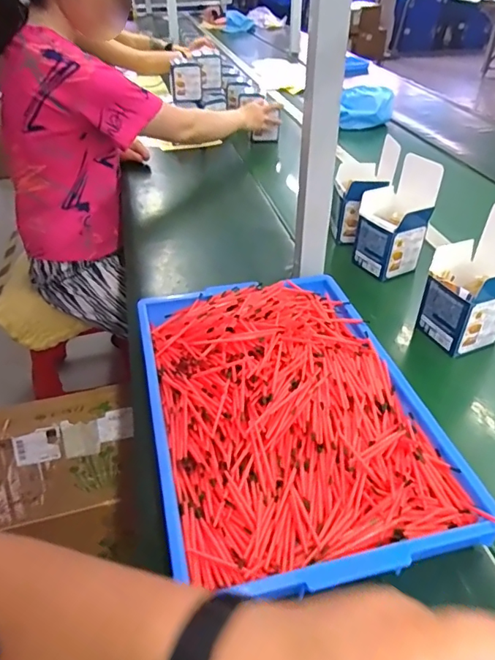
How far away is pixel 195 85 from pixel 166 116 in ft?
1.167

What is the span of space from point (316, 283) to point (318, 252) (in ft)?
0.215

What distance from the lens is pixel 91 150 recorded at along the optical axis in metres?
1.094

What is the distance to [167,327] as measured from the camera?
661 mm

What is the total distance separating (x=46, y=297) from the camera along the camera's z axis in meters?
1.216

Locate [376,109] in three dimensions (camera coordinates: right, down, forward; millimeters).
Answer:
(387, -664, 1468)

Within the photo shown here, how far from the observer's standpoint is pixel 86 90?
3.230 feet

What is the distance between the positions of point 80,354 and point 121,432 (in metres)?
0.828

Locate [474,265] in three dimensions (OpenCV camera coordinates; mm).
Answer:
(319, -90, 687)

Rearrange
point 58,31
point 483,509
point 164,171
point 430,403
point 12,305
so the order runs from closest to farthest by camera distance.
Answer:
point 483,509
point 430,403
point 58,31
point 12,305
point 164,171

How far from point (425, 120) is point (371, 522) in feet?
4.669

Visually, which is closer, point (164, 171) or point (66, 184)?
point (66, 184)

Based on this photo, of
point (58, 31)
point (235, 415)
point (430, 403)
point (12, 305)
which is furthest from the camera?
point (12, 305)

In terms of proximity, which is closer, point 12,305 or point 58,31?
point 58,31

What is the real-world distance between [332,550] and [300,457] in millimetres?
96

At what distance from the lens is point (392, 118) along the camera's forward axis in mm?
1480

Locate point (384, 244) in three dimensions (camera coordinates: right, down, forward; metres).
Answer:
(0.225, -0.140, 0.801)

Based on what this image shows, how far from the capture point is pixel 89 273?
1.186 m

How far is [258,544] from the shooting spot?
0.429 meters

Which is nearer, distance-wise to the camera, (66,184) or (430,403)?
(430,403)

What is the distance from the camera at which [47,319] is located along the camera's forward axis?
1.255m

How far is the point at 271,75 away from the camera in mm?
2254

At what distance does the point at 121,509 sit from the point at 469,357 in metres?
0.675
